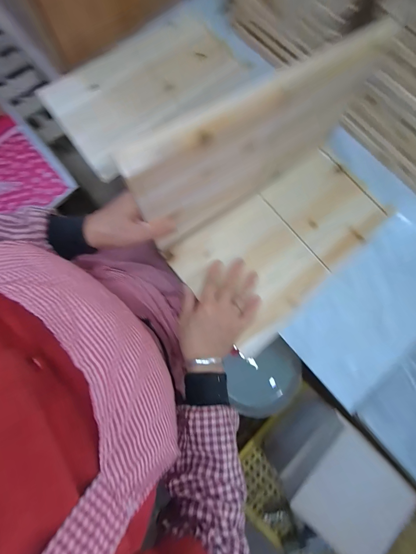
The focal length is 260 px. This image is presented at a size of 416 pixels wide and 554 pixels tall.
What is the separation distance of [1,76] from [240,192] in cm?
154.1

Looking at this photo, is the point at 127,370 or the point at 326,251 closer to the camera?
the point at 127,370

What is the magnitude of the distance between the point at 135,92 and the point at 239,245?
36.7 cm

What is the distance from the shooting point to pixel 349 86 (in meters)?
0.338

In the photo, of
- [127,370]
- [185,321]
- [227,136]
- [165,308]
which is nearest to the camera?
[127,370]

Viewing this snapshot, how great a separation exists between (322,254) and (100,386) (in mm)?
392

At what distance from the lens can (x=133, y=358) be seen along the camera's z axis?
0.237 metres

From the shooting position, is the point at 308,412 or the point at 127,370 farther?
the point at 308,412

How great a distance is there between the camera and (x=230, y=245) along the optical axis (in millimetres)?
451

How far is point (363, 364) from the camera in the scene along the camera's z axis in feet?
1.411

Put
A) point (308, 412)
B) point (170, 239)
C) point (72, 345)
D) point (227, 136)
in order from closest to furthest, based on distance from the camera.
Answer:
point (72, 345) < point (227, 136) < point (170, 239) < point (308, 412)

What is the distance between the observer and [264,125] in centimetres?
30.9

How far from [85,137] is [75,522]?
0.552 metres

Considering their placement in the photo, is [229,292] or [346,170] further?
[346,170]

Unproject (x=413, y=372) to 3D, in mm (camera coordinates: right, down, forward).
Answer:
(333, 155, 424)

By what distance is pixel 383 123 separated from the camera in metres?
0.419

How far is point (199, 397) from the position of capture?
0.352 metres

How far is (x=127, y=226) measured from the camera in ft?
1.084

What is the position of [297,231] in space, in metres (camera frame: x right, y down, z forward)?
(0.153, -0.078, 0.448)

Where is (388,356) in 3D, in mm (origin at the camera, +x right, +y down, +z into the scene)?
(299, 132, 434)

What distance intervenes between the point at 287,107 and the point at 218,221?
0.195 meters

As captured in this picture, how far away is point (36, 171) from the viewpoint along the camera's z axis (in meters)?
0.800

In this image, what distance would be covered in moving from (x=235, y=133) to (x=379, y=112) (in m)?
0.278
